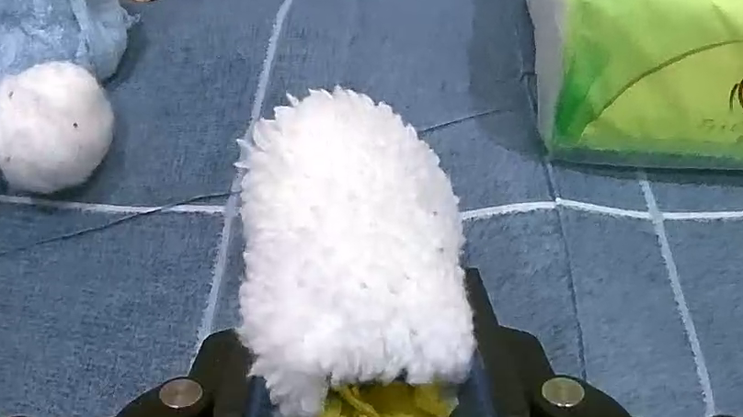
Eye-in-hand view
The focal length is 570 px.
Operator: Plotting raw top-origin pixel (x, y) centers on a standard y-up chart, which point sits nearer the chart's top, the green tissue pack or the white ball-shaped sock at pixel (50, 116)?
Robot: The white ball-shaped sock.
Operator: In a horizontally flipped copy of this photo, is the green tissue pack to the left or right of the fluffy white sock at pixel (351, 219)?
Robot: Left.
Operator: Using pixel coordinates with the origin at the top-left corner, does the green tissue pack have a smaller x value than the fluffy white sock at pixel (351, 219)?
Robot: No.
Operator: If depth is the z coordinate along the optical axis, pointing away from the lens, is the depth of the fluffy white sock at pixel (351, 219) higher than that of the white ball-shaped sock at pixel (50, 116)?
Robot: No.
Operator: If the white ball-shaped sock at pixel (50, 116) and the fluffy white sock at pixel (351, 219) were lined up directly in front of the lens without changing how far each is from it, which would stay fully visible, the white ball-shaped sock at pixel (50, 116) or the fluffy white sock at pixel (351, 219)?
Robot: The fluffy white sock.
